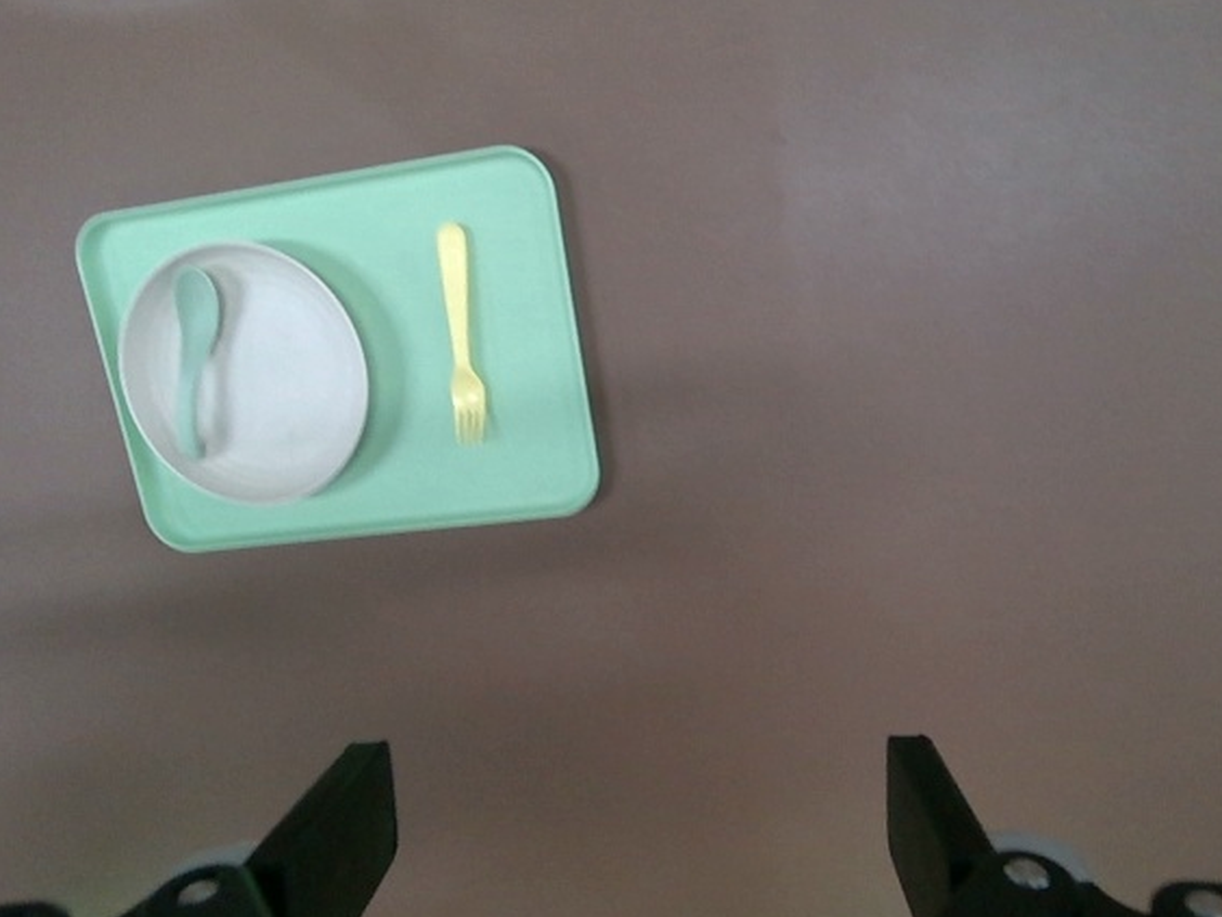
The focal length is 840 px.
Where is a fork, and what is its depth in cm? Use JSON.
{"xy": [453, 250], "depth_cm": 60.1}
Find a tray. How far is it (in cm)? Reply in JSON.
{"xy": [360, 228], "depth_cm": 61.0}
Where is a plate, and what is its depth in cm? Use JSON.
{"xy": [284, 384], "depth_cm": 63.9}
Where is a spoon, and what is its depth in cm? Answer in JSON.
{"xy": [198, 298], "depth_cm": 61.7}
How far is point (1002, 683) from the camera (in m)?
0.618
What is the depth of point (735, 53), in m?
0.553
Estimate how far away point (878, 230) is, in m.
0.564
